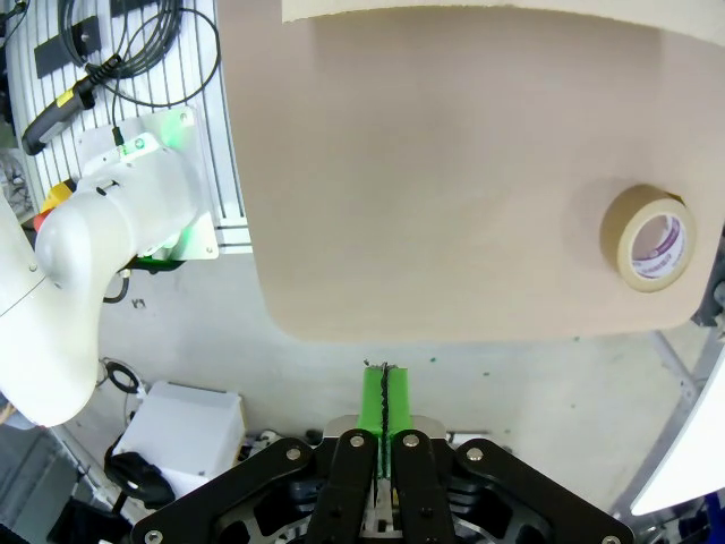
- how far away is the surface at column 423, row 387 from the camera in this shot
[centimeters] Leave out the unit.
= 170.9
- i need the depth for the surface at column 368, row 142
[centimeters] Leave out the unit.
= 39.0
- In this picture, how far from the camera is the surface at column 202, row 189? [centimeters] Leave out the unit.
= 57.1
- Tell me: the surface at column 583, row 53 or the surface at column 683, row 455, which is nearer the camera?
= surface at column 583, row 53
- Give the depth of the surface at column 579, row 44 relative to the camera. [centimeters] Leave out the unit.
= 31.8
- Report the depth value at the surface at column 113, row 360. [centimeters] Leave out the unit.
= 185.0
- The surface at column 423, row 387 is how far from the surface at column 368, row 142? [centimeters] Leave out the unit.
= 146.4
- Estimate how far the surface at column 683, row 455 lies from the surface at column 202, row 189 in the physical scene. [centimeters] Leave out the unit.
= 104.4
